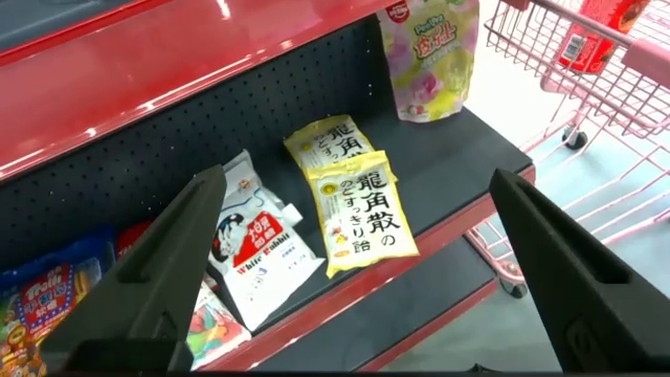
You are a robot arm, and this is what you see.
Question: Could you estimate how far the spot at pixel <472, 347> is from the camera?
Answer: It's about 88 cm away.

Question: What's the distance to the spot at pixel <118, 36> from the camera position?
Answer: Maybe 14 cm.

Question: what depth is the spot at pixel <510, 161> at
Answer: Maybe 56 cm.

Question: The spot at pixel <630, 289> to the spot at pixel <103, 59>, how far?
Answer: They're about 19 cm apart.

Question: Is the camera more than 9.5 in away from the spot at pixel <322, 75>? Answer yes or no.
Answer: Yes

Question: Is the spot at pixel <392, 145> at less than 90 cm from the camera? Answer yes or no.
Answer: Yes

